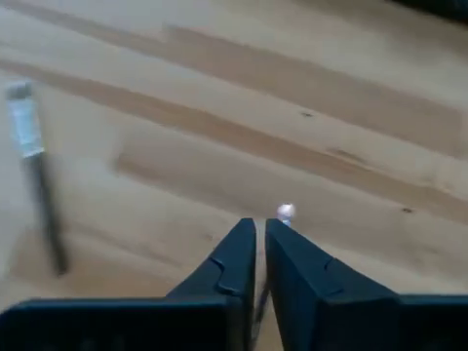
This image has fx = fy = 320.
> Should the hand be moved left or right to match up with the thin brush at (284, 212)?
right
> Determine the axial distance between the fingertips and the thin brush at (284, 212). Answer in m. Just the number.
0.106
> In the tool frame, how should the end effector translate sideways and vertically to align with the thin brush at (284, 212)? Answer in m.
right 0.024, down 0.047
